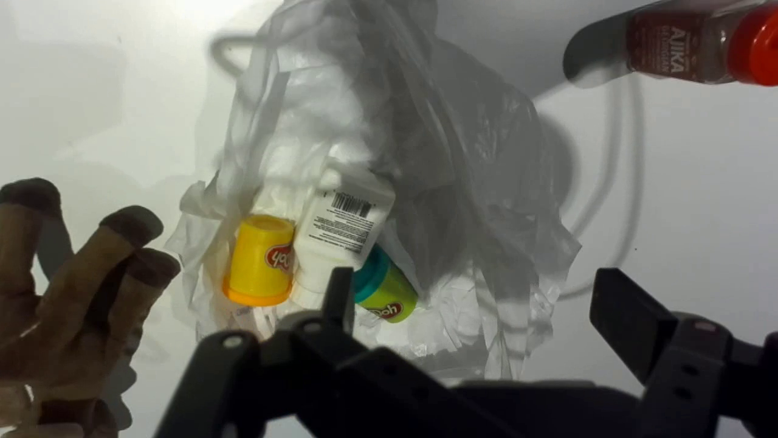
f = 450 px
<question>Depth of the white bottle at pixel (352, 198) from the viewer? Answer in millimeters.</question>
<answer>~314 mm</answer>
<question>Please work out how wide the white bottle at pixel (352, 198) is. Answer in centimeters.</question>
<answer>~5.7 cm</answer>
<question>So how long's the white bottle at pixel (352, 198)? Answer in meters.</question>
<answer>~0.118 m</answer>
